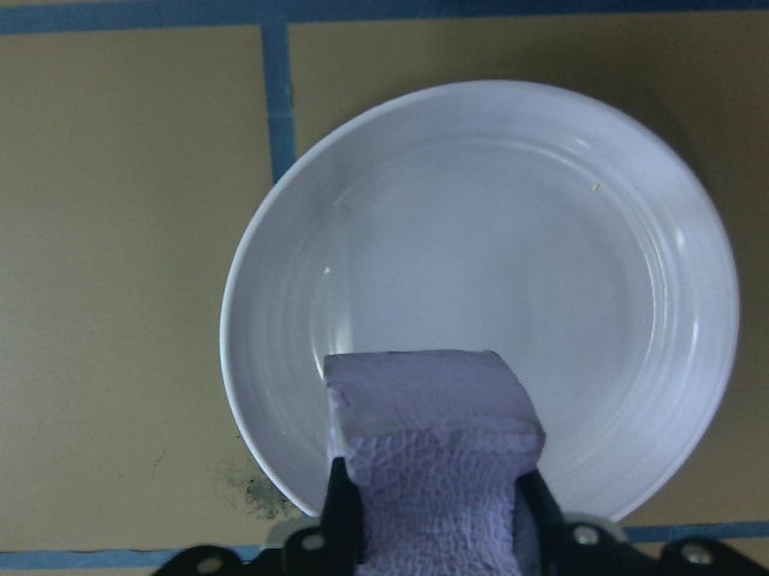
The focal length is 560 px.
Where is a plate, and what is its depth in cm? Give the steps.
Position in the image: (511, 219)
Opposite edges: (224, 294), (737, 302)
Span in pixels = √((737 - 224)² + (302 - 294)²) = 513 px
Physical span ≈ 19.3 cm
Depth = focal length · physical span / span in pixels = 560 · 19.3 / 513 = 21.1 cm
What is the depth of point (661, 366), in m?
0.234
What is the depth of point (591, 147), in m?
0.205
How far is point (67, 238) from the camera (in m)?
0.225
